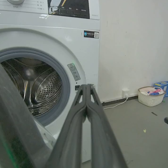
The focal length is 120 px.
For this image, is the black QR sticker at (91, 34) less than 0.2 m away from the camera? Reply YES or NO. NO
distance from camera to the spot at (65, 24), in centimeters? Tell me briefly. The estimated depth of the spot at (65, 24) from the camera is 40.3 cm.
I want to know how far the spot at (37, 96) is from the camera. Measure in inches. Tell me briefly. From the lens, the spot at (37, 96) is about 32.6 in away.
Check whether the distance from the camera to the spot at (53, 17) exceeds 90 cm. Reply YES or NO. NO
